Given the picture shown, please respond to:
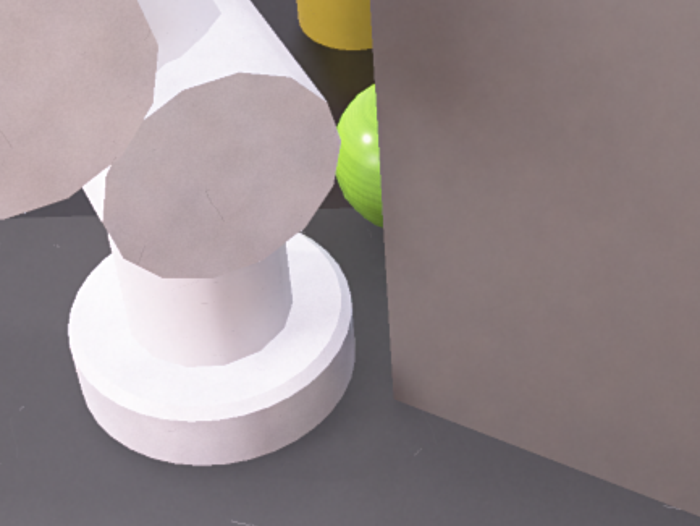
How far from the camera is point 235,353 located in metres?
0.63

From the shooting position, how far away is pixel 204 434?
62.5 cm

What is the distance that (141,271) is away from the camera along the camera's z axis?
603 mm

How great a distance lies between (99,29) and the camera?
44.3 centimetres

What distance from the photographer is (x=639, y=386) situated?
57.8cm

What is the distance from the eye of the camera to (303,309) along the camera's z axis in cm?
65.1

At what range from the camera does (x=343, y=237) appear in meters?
0.73

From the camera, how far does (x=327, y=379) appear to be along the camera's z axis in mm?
639
